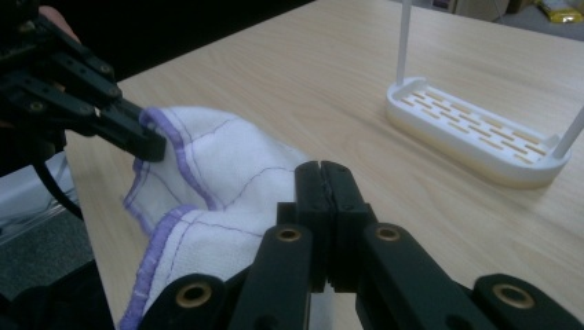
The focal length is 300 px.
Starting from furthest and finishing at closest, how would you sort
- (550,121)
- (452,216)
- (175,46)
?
(175,46), (550,121), (452,216)

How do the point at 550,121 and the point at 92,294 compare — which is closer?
the point at 550,121

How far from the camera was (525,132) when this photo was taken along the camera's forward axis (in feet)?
0.878

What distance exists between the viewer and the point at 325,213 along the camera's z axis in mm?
77

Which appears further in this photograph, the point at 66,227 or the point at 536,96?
the point at 66,227

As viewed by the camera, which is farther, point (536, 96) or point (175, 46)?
point (175, 46)

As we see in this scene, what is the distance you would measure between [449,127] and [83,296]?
17.64 inches

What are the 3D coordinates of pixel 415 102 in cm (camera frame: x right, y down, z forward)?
(13.4, -6.8, 32.3)

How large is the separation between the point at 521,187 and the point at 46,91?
347 mm

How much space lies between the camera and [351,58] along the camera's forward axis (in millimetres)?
433

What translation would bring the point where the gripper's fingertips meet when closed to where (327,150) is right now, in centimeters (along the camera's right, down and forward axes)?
(2.8, -2.1, 19.4)

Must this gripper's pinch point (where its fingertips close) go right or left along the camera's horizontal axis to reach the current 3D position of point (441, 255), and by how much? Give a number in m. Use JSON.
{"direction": "right", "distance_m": 0.099}

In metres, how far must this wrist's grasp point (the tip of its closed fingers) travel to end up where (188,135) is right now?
0.098

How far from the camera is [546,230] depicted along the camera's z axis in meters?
0.217

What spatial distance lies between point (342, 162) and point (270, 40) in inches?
12.55

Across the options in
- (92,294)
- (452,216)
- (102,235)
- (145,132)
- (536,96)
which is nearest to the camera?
(145,132)

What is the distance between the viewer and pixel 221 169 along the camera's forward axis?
0.547ft

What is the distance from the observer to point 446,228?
0.228m

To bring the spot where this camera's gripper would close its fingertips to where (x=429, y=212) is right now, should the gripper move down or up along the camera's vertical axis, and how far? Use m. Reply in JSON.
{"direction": "down", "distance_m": 0.032}

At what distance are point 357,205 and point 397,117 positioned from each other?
0.838 ft

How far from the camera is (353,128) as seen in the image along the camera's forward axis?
0.325 meters

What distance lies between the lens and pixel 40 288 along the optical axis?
1.286 ft

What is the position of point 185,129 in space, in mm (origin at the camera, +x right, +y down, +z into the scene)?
(-63, -21, 177)

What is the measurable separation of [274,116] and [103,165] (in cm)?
20.2

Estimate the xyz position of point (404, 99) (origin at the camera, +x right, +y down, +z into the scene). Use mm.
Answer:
(124, -72, 328)

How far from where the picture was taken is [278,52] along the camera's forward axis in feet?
1.563

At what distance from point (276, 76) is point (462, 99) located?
238 mm
